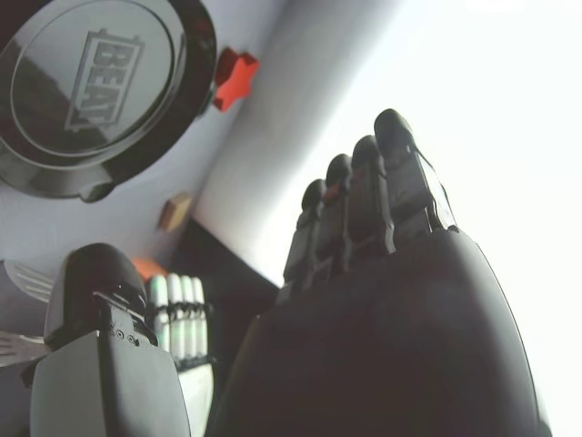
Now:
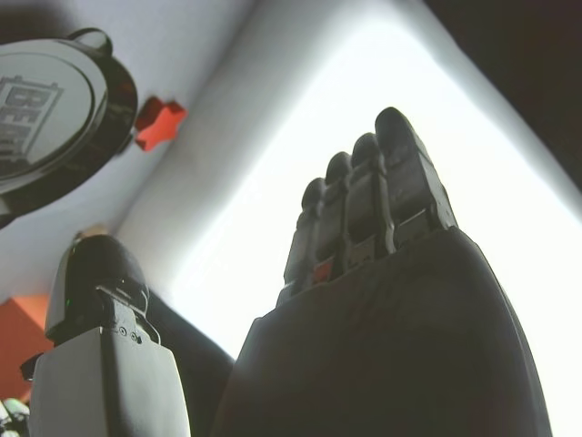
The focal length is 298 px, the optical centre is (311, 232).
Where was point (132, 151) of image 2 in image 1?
[210, 112]
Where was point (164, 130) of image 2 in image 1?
[238, 86]
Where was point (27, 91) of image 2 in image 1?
[113, 47]
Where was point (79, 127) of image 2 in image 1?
[161, 88]
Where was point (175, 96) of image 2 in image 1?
[248, 45]
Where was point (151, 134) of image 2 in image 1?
[227, 91]
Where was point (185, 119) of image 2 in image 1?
[258, 71]
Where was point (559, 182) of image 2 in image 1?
out of view
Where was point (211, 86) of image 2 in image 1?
[282, 31]
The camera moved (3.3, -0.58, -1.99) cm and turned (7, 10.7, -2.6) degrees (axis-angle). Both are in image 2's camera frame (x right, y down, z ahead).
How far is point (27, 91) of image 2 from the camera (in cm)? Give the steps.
In image 1: (113, 47)
Lens distortion: too large to triangulate
Depth ≈ 17.8 cm
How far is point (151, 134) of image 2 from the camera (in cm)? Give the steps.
In image 1: (227, 91)
Lens distortion: small
With the camera's turn undone = (227, 91) rotated by (-7, -10.7, 2.6) degrees = (175, 120)
Disparity in x = 175 - 151 = 24 px
Pixels from centre = 175 - 311 = -136 px
Depth = (focal length × move right - pixels from centre × move ahead) / disparity = (298 × 3.3 - (-136) × (-1.99)) / 24 = (983.4 - 270.64) / 24 = 712.76 / 24 = 29.7 cm
